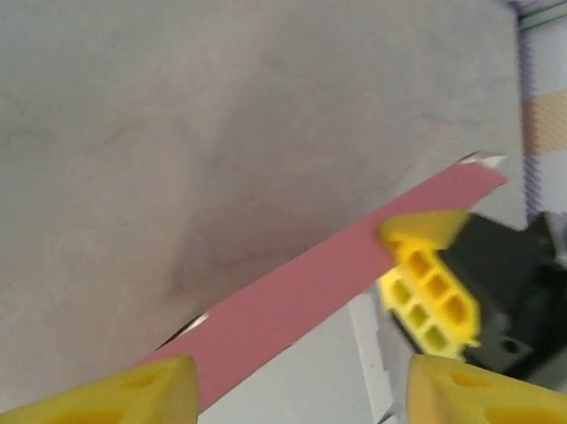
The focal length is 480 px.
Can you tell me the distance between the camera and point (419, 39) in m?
0.509

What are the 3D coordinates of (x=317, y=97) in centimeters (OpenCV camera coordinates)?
(2.9, -9.9, 41.1)

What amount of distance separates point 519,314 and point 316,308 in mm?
78

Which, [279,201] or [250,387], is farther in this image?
[279,201]

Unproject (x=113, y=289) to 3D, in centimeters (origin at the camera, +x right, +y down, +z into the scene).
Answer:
(-10.3, 4.7, 29.6)

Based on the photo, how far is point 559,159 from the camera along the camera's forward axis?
67.4cm

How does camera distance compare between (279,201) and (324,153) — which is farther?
(324,153)

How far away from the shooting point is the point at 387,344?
442 mm

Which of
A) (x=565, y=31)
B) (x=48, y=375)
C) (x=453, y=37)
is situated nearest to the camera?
(x=48, y=375)

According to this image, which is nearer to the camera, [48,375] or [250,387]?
[48,375]

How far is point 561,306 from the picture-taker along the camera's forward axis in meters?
0.188

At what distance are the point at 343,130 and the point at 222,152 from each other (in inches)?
5.01

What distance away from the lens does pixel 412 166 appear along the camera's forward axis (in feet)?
1.593

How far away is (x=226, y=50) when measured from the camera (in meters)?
0.358

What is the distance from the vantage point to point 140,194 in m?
0.311

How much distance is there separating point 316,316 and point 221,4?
0.898 feet

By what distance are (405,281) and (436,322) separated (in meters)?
0.021

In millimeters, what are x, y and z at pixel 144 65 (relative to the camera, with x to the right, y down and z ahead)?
(-92, -97, 318)

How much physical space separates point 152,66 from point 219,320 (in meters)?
0.217

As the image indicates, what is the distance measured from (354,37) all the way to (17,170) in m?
0.311

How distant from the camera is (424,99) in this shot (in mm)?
507

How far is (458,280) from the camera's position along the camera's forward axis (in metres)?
0.185

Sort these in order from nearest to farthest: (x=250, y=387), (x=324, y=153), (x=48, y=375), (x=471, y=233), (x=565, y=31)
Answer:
(x=471, y=233) < (x=48, y=375) < (x=250, y=387) < (x=324, y=153) < (x=565, y=31)
